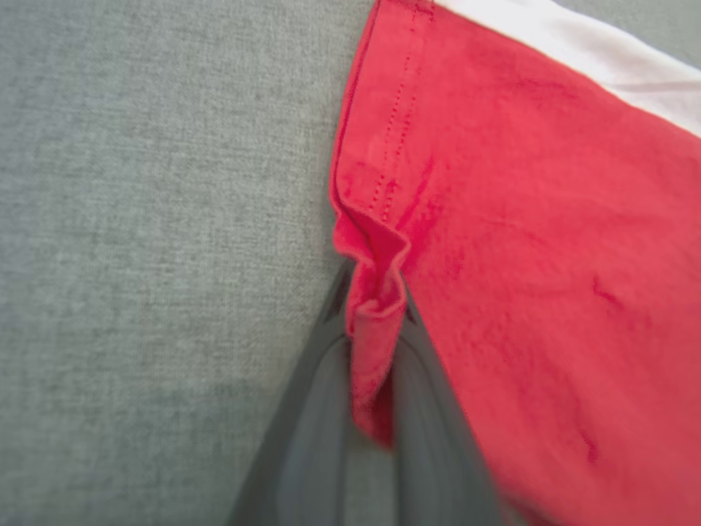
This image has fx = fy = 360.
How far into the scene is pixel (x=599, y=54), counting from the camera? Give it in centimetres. 13.9 cm or so.
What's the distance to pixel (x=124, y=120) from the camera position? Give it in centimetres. Somewhere near 9.2 cm.
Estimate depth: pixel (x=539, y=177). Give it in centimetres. Somewhere near 11.6 cm.
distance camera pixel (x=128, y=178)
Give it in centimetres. The camera is 8.8 cm from pixel (x=128, y=178).
